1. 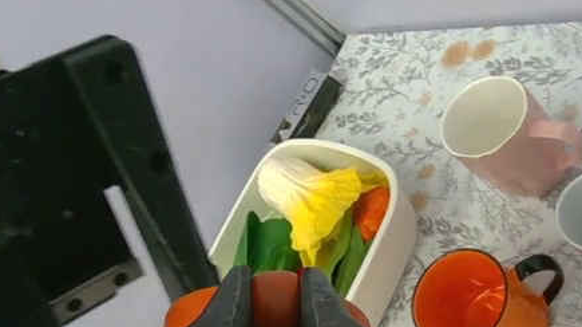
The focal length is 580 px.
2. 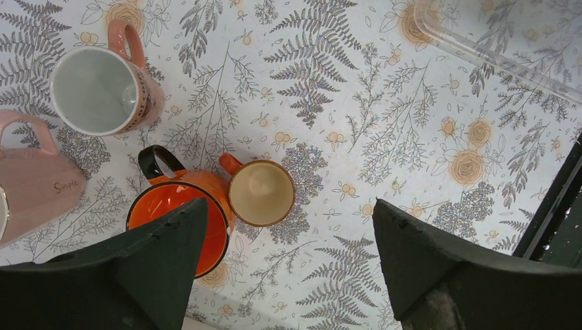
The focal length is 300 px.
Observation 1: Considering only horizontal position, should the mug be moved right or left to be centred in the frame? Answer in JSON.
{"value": "left"}

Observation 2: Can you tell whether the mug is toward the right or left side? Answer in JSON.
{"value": "left"}

